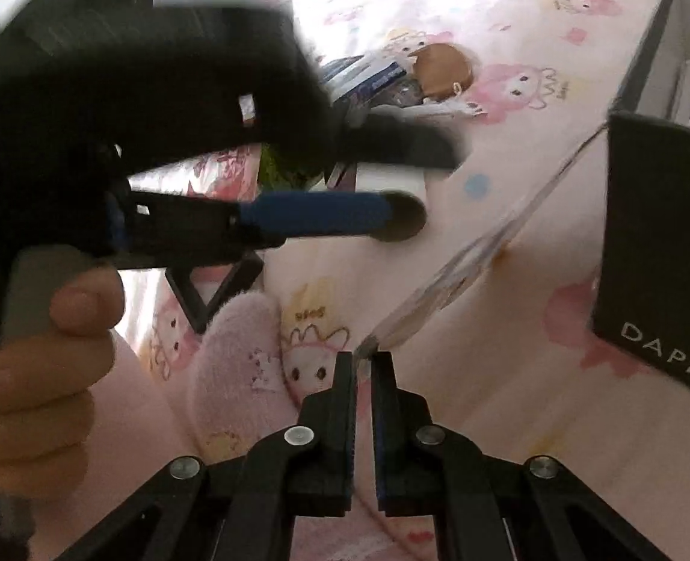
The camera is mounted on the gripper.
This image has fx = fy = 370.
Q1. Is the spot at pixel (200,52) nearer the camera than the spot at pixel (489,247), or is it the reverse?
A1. spot at pixel (200,52)

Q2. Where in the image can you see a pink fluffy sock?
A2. (240,365)

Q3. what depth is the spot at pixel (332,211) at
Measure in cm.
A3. 13.6

